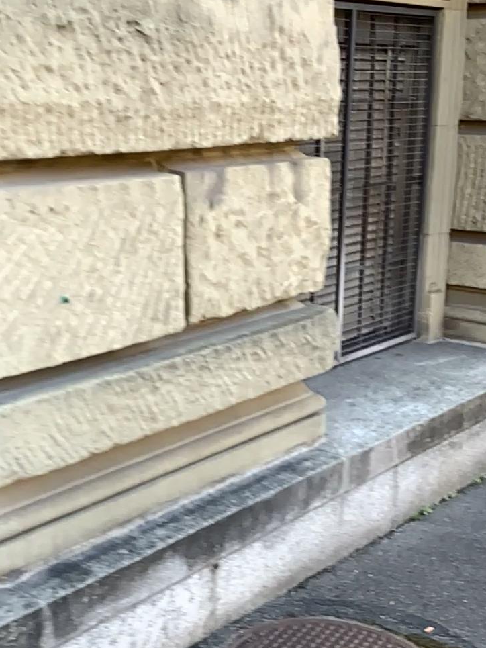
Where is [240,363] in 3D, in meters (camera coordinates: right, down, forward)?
(-0.01, 0.12, 3.34)

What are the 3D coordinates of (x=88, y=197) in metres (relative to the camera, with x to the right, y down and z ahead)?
(-0.39, -0.32, 2.73)

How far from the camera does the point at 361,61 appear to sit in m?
4.88

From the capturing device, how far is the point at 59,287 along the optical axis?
2.71 metres

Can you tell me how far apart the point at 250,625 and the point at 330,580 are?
0.44 metres

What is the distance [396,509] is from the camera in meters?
4.06

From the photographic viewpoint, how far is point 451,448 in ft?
14.6

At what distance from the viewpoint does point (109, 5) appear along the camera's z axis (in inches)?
105

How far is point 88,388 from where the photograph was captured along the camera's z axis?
2827mm

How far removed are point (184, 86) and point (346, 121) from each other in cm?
206

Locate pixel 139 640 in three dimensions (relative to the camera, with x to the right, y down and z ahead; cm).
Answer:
(-29, 90, 299)

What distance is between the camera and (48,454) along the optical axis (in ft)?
9.10

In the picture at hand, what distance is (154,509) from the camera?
3140 millimetres

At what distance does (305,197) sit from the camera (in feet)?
11.8
